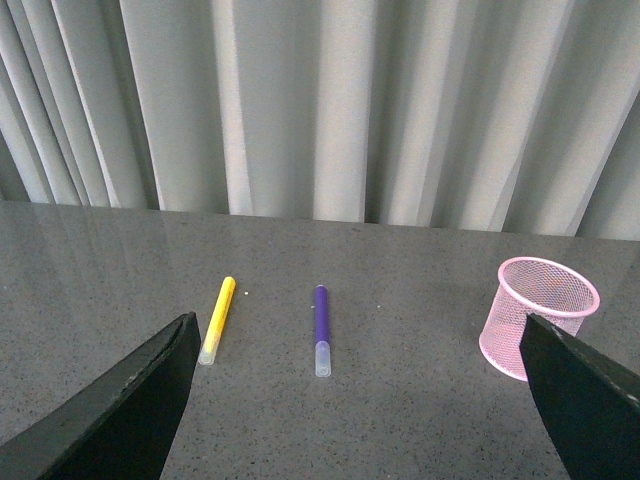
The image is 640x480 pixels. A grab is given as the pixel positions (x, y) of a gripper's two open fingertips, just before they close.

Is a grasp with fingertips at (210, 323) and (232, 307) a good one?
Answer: No

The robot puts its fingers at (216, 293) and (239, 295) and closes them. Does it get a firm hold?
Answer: Yes

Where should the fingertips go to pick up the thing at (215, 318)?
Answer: [[206, 314], [236, 315]]

